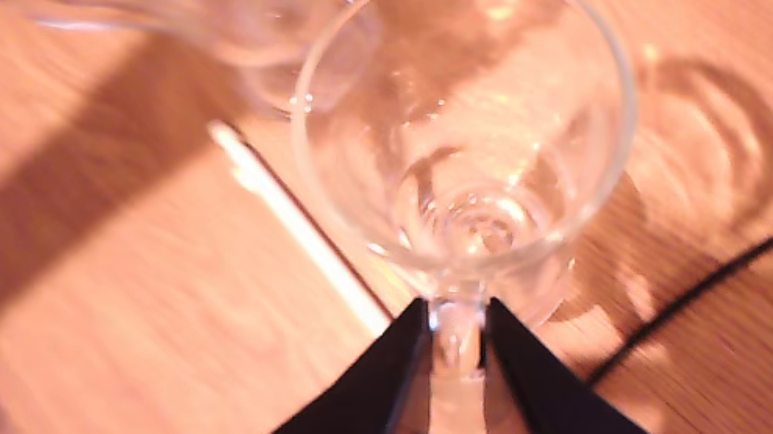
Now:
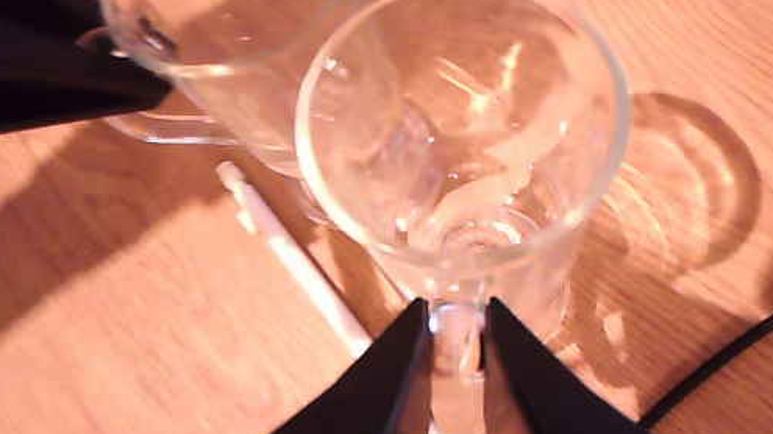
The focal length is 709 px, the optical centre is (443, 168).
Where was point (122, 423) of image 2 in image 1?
[142, 365]
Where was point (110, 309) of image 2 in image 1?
[123, 263]
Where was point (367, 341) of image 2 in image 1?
[361, 290]
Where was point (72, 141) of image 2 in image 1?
[77, 105]
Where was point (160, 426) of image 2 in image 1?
[176, 368]
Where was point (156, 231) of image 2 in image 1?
[159, 188]
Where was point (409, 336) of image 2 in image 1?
on the gripper
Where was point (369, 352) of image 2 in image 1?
on the gripper
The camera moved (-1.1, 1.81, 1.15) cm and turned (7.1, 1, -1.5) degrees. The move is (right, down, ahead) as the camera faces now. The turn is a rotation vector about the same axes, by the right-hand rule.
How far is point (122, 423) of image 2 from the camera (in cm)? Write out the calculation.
Same point in image 1: (142, 365)
Lens distortion: small
Without the rotation = (142, 365) rotated by (-7.1, -1, 1.5) degrees = (107, 457)
Parallax in y = 457 - 423 = 34 px
Pixels from centre = 457 - 168 = 289 px
Depth = (focal length × move down - pixels from centre × move ahead) / parallax = (709 × 1.81 - 289 × 1.15) / 34 = (1283.29 - 332.35) / 34 = 950.94 / 34 = 28.0 cm
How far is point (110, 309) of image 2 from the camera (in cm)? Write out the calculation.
Same point in image 1: (123, 263)
Lens distortion: small
Without the rotation = (123, 263) rotated by (-7.1, -1, 1.5) degrees = (96, 347)
Parallax in y = 347 - 309 = 38 px
Pixels from centre = 347 - 168 = 179 px
Depth = (focal length × move down - pixels from centre × move ahead) / parallax = (709 × 1.81 - 179 × 1.15) / 38 = (1283.29 - 205.85) / 38 = 1077.44 / 38 = 28.4 cm
